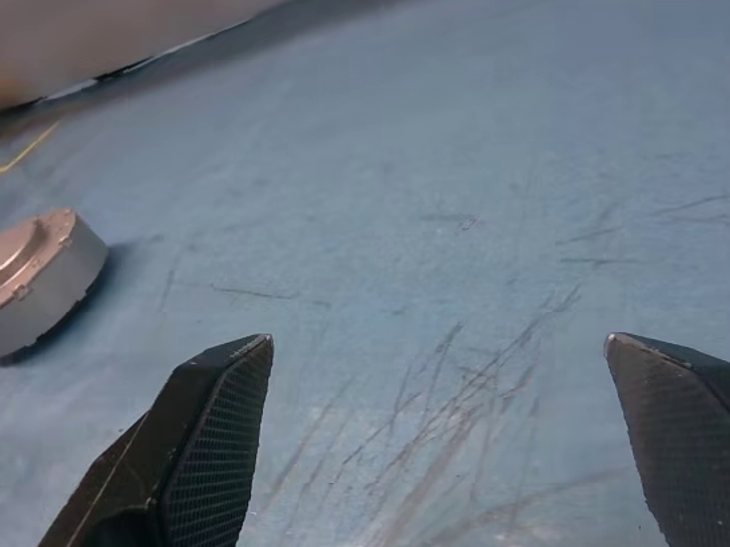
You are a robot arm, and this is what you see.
How far is the surface at column 419, row 270 away from the can at pixel column 23, row 284 (mm)?
The vector from the surface at column 419, row 270 to the can at pixel column 23, row 284 has a length of 208 mm.
How far is the surface at column 562, row 290 away from the surface at column 562, row 120 (mm)?
The vector from the surface at column 562, row 290 to the surface at column 562, row 120 has a length of 101 mm.
How far is the surface at column 314, row 344 away from the surface at column 75, row 459 (mm)?
The vector from the surface at column 314, row 344 to the surface at column 75, row 459 has a length of 113 mm.
How far is the surface at column 691, row 531 away from the surface at column 358, row 316 (mm)?
The vector from the surface at column 691, row 531 to the surface at column 358, row 316 has a length of 142 mm.
Please report the distance between the lens and the can at pixel column 23, row 284. [mm]
The can at pixel column 23, row 284 has a depth from the camera of 275 mm.
What's the distance to the surface at column 314, row 344 from the camera position (mm)?
The distance between the lens and the surface at column 314, row 344 is 206 mm.
Which one is farther, camera-wise: the surface at column 691, row 531 or the surface at column 358, row 316?
When the surface at column 691, row 531 and the surface at column 358, row 316 are compared by camera distance, the farther is the surface at column 358, row 316.
